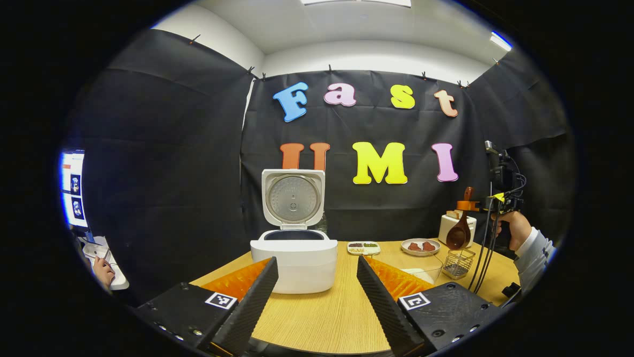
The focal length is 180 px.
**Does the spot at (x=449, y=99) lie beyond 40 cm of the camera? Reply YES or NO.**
YES.

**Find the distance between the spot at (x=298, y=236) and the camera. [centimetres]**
59.5

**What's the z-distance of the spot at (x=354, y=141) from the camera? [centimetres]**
103.1

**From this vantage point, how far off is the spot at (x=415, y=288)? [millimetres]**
72

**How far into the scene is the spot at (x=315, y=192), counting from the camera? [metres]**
0.616

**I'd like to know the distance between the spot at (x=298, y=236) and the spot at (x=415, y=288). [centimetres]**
56.4

